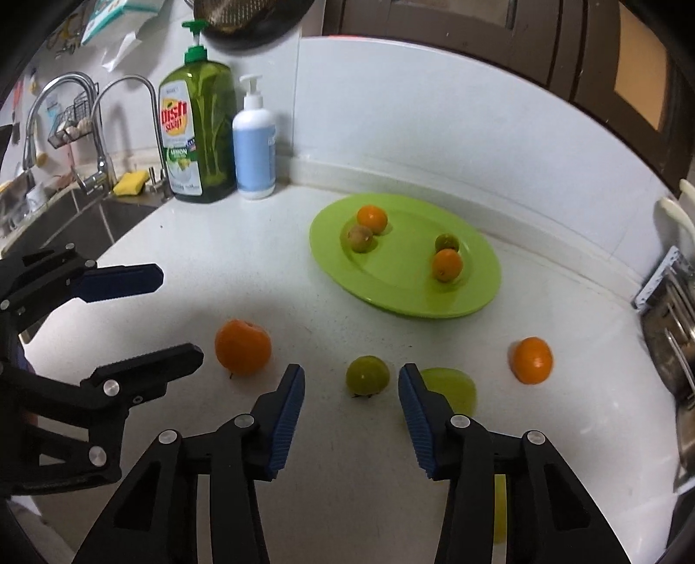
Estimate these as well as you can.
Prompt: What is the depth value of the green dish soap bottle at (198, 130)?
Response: 26 centimeters, roughly.

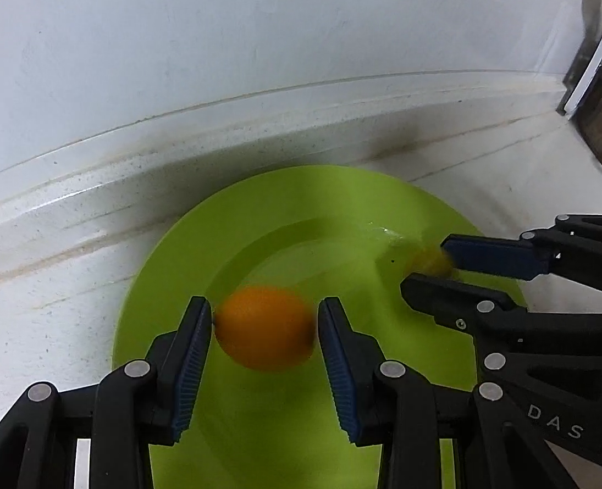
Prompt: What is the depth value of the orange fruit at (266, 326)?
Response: 10 centimeters, roughly.

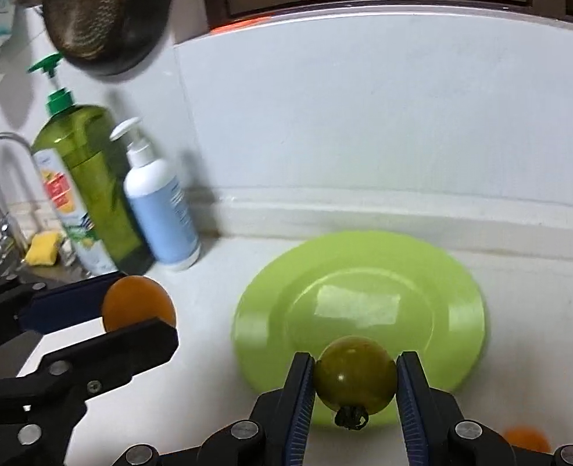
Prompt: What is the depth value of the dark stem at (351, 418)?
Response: 10 centimeters, roughly.

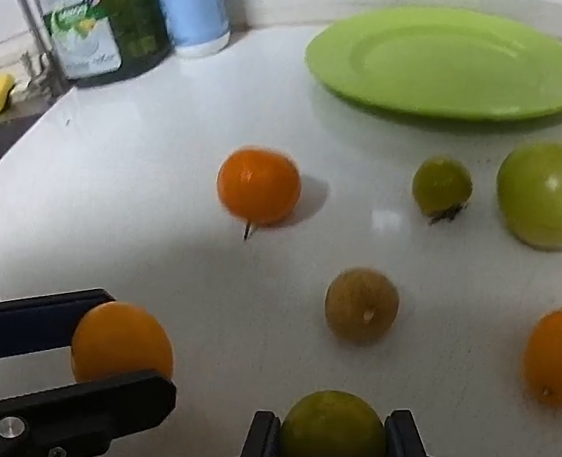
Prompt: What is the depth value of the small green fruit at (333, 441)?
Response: 10 centimeters, roughly.

